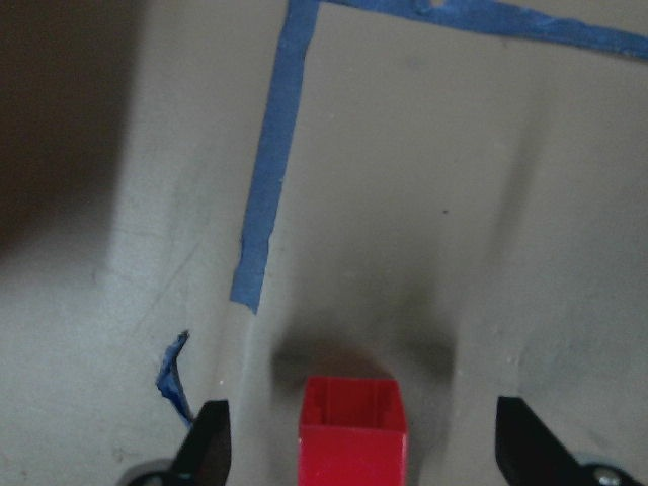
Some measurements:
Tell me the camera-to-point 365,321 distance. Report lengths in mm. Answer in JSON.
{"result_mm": 159}

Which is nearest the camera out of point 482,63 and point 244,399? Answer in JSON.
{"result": "point 482,63"}

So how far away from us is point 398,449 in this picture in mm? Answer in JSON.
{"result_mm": 134}

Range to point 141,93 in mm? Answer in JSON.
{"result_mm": 149}

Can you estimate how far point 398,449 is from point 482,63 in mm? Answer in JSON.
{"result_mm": 117}

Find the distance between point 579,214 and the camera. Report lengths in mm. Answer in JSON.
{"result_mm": 149}

